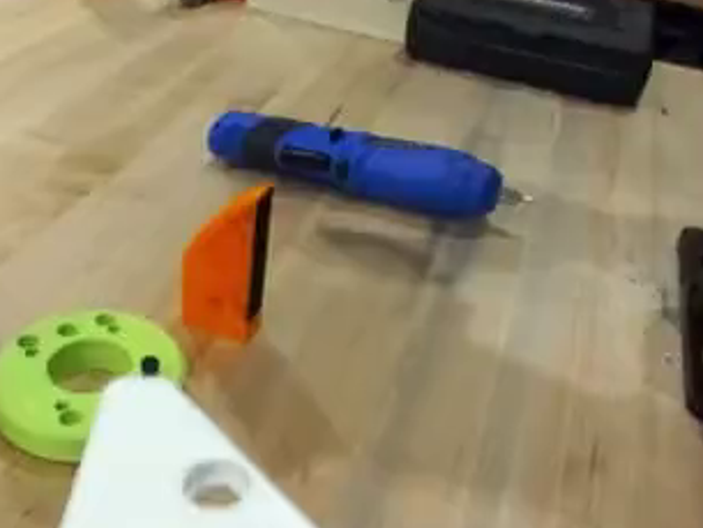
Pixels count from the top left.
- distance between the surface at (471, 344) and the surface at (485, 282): 0.064 m
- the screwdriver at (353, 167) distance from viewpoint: 0.562 m
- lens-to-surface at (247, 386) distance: 0.416 m
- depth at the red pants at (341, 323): red pants not found
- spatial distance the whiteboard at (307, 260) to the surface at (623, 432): can't see any whiteboard
